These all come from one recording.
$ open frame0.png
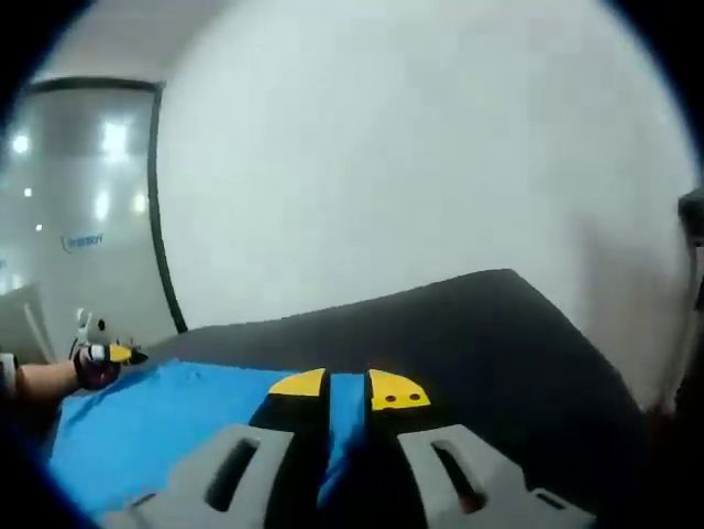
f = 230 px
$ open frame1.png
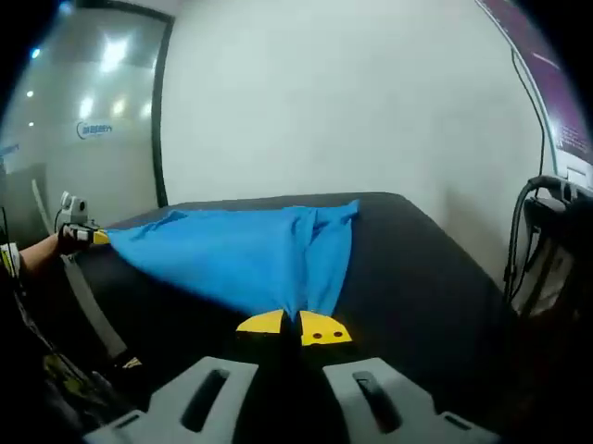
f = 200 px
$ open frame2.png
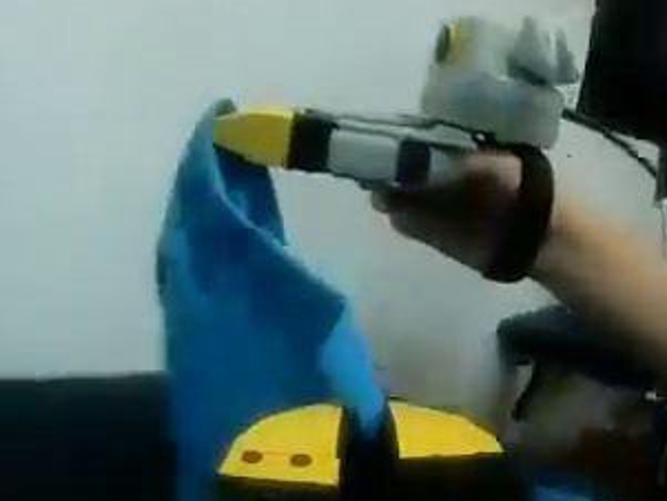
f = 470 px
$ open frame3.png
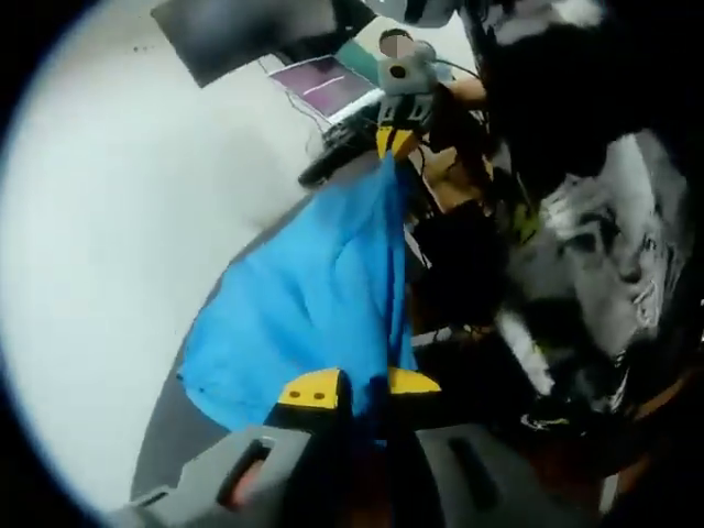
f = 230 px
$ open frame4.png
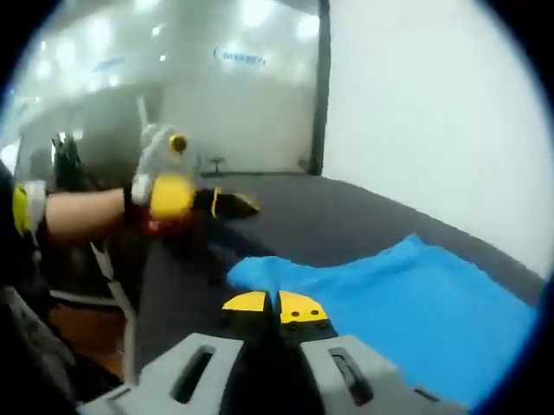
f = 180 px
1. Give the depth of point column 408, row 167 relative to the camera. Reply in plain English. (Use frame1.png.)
The camera is separated from point column 408, row 167 by 59.6 cm.
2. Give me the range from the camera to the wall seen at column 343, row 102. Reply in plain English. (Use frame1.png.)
Relative to the camera, the wall seen at column 343, row 102 sits at a depth of 60.0 cm.
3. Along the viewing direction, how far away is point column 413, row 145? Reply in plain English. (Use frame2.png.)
Point column 413, row 145 is at a depth of 20.1 cm.
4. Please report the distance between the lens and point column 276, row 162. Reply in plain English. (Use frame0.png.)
The distance from the camera to point column 276, row 162 is 51.7 cm.
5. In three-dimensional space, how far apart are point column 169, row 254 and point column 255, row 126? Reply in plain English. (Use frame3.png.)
Point column 169, row 254 and point column 255, row 126 are 97.1 cm apart.
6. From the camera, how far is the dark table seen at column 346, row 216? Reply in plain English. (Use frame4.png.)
The range from the camera to the dark table seen at column 346, row 216 is 34.8 cm.
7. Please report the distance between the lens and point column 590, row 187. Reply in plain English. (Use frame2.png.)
In camera coordinates, point column 590, row 187 has a depth of 125.5 cm.
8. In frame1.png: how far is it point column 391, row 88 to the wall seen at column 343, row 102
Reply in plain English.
In the real scene, point column 391, row 88 and the wall seen at column 343, row 102 are separated by 19.6 cm, point to point.
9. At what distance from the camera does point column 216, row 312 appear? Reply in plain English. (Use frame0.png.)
Along the camera's viewing axis, point column 216, row 312 is 74.6 cm out.
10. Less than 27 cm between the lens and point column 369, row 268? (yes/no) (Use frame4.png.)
Yes.
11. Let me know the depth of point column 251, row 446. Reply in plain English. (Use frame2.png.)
The scene depth at point column 251, row 446 is 9.2 cm.
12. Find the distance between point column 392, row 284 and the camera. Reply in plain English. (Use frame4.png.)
Looking through the camera, point column 392, row 284 is about 13.9 cm away.
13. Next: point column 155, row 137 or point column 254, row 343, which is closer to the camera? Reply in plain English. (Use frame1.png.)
Between point column 155, row 137 and point column 254, row 343, the one closer to the camera is point column 254, row 343.
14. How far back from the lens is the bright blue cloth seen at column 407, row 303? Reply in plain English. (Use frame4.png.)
Relative to the camera, the bright blue cloth seen at column 407, row 303 sits at a depth of 11.1 cm.
